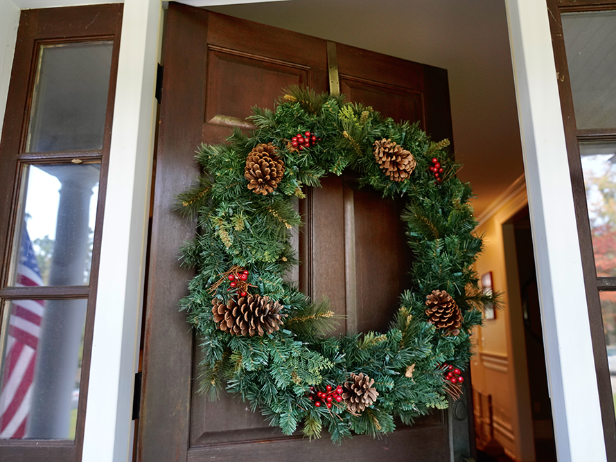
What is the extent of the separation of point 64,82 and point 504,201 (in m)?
3.80

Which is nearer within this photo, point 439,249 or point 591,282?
point 591,282

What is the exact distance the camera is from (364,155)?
145 centimetres

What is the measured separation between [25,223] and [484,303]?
53.3 inches

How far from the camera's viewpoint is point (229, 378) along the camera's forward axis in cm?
127

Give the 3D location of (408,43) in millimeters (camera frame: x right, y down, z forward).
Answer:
(453, -846, 2168)

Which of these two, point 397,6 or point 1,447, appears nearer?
point 1,447

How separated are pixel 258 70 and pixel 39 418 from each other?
1191 mm

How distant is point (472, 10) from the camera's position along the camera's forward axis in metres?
1.91

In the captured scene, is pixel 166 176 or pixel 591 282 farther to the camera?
pixel 166 176

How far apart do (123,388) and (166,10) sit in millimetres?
1163

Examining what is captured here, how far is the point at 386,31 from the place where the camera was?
2.08m

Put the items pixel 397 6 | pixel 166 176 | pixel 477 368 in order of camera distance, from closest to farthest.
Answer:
pixel 166 176
pixel 397 6
pixel 477 368

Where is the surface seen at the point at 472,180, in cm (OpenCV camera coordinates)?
(134, -41, 389)

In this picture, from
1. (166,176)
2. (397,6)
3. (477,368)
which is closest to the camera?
(166,176)

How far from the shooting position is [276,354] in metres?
1.21

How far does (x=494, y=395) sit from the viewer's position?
193 inches

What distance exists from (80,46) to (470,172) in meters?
2.93

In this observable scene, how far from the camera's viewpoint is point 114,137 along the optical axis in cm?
138

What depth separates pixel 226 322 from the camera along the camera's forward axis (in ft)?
4.01

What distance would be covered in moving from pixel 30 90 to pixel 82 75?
0.51ft

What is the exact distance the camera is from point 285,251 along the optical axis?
1.37 metres

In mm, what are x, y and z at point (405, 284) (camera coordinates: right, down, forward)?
(319, 175, 1581)
